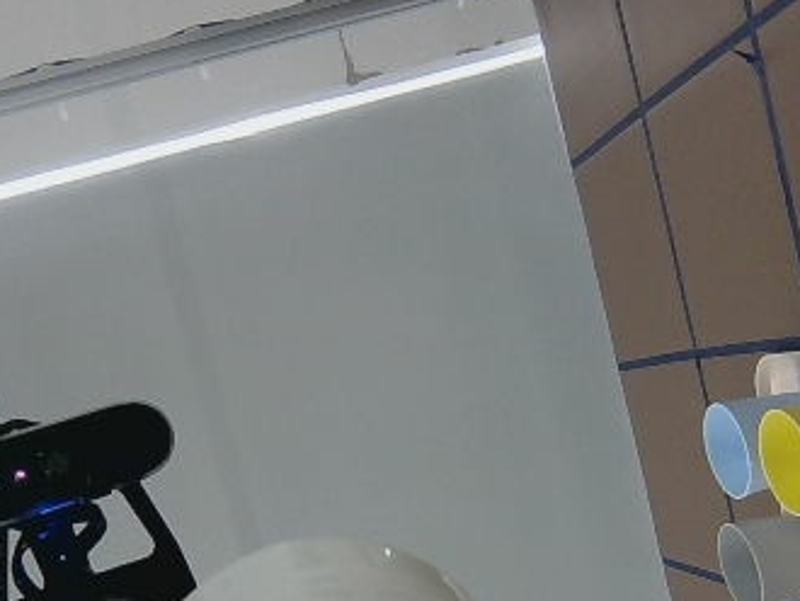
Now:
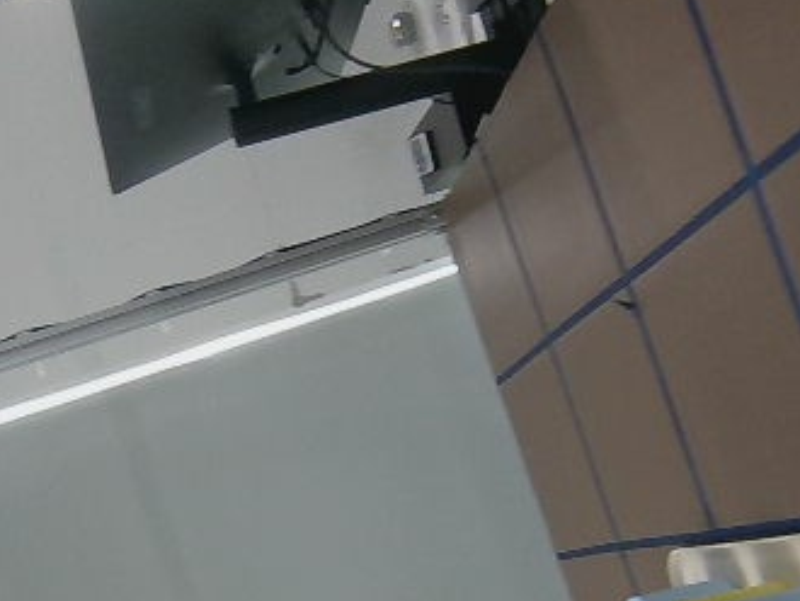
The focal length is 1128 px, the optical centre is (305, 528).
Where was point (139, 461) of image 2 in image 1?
[169, 244]
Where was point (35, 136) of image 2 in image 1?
out of view
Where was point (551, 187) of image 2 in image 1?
out of view
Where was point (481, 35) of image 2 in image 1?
out of view
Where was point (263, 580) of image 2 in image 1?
[291, 382]
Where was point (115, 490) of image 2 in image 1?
[141, 274]
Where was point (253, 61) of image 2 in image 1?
out of view
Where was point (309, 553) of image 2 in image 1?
[342, 357]
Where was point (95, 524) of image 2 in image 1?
[119, 309]
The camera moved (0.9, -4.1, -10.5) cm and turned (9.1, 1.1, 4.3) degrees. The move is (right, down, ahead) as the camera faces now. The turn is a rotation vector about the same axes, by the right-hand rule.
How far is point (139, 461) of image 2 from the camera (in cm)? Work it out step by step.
In image 1: (169, 244)
Lens distortion: small
Corrected for the turn = (169, 244) rotated by (-9.1, -1.1, -4.3) degrees = (137, 439)
Parallax in y = 439 − 461 = -22 px
Pixels from centre = 439 − 528 = -89 px
Depth = (focal length × move down − pixels from centre × move ahead) / parallax = (1128 × (-4.1) − (-89) × (-10.5)) / (-22) = (-4624.8 − 934.5) / (-22) = -5559.3 / (-22) = 252.7 cm
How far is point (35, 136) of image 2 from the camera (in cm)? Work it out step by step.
In image 1: out of view, so can't triangulate
Estimated depth ≈ 256.3 cm
